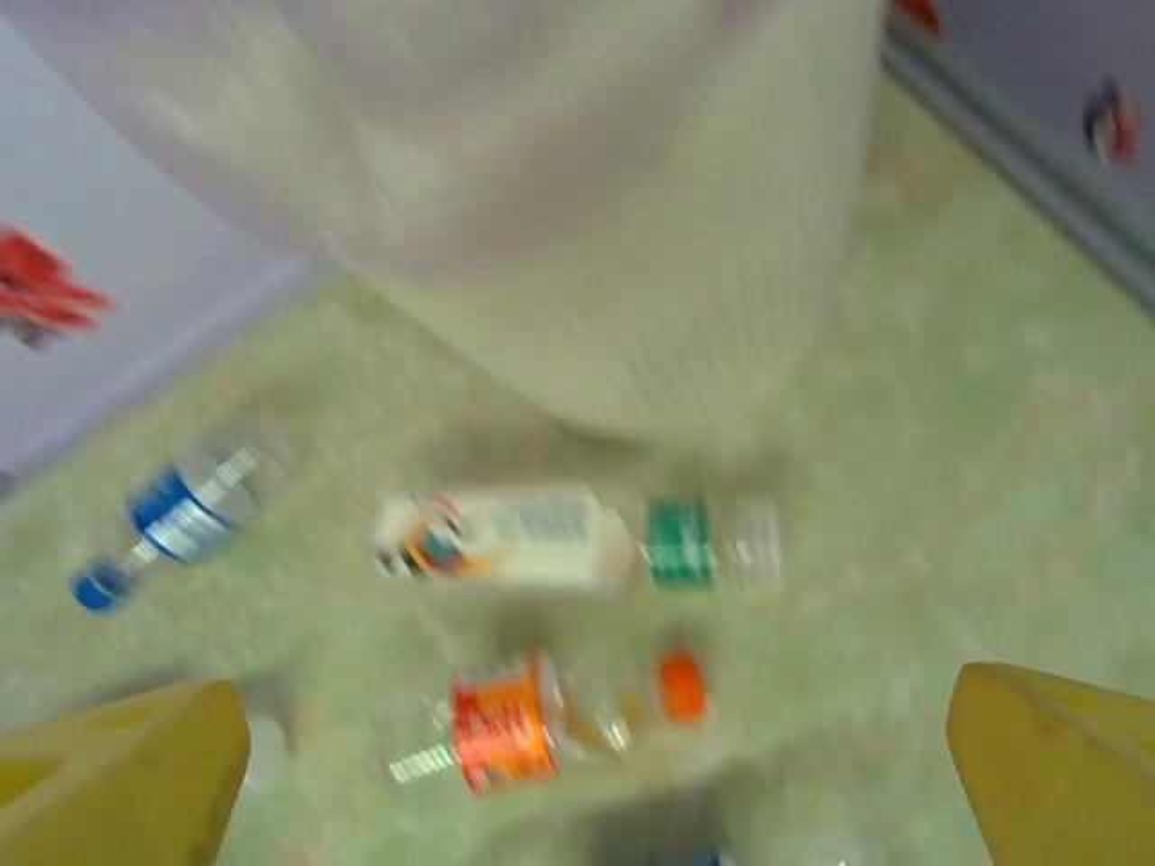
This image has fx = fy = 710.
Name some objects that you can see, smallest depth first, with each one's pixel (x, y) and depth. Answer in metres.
bottle with orange cap: [522, 720], 0.309 m
white bottle: [569, 534], 0.325 m
bottle with blue cap: [210, 493], 0.425 m

